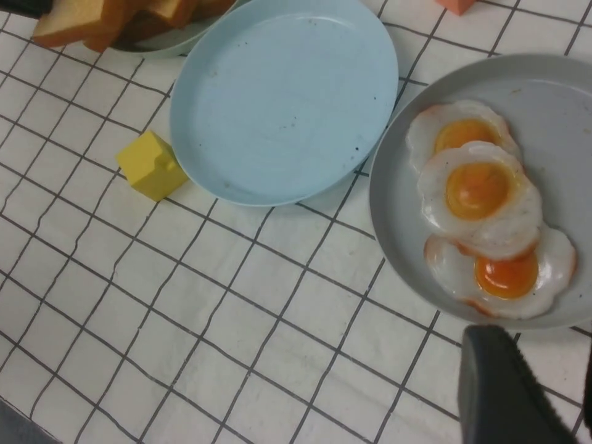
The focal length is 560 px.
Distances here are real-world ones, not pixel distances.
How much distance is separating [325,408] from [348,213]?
134 millimetres

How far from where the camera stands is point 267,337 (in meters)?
0.390

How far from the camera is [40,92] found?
1.813 ft

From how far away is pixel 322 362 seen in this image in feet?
1.214

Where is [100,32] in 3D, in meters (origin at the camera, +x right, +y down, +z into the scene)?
(-0.158, -0.153, 0.467)

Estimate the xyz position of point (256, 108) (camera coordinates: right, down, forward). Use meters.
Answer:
(-0.032, -0.092, 0.457)

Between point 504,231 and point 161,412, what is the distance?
0.868ft

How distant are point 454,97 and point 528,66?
52 millimetres

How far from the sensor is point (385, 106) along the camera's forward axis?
413 mm

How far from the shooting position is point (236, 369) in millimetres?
390

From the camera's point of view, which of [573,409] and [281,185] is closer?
[573,409]

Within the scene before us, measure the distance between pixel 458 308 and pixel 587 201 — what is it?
10.4 centimetres

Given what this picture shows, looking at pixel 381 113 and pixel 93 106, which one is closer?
pixel 381 113

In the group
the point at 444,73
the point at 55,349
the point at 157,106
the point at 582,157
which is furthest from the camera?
the point at 157,106

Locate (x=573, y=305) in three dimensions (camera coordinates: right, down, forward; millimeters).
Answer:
(164, 50, 325)

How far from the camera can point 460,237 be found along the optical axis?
0.351 metres

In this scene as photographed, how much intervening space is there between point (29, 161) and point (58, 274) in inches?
4.83

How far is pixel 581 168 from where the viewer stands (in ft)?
1.150

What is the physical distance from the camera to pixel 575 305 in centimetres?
32.5

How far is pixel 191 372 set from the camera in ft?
1.316

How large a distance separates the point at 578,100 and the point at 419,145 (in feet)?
0.350

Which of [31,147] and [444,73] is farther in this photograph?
[31,147]

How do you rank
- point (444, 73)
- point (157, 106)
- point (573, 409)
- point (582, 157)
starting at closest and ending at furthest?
point (573, 409), point (582, 157), point (444, 73), point (157, 106)
